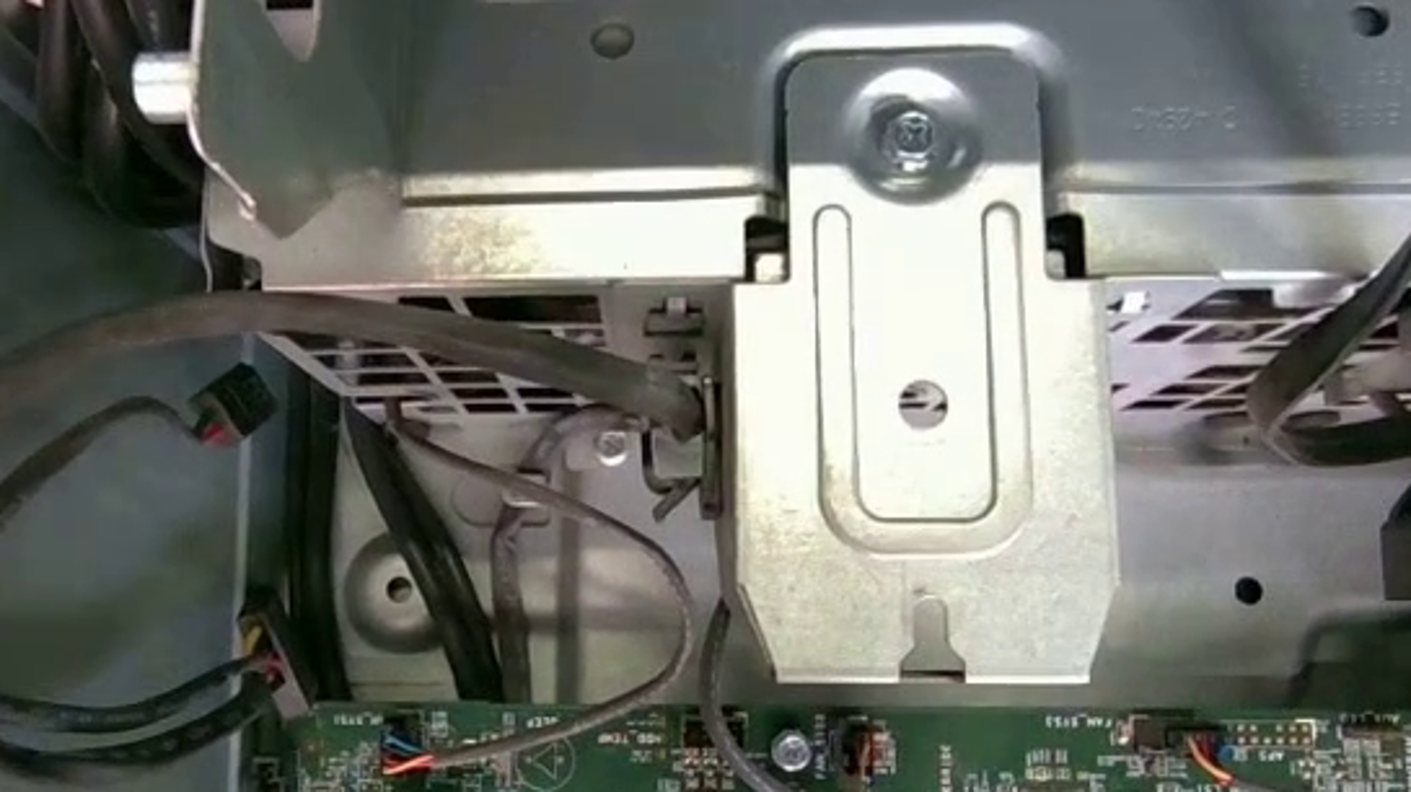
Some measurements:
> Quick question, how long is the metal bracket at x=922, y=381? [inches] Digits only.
2.7
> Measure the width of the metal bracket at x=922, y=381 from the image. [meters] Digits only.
0.045
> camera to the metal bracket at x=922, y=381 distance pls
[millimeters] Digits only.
126
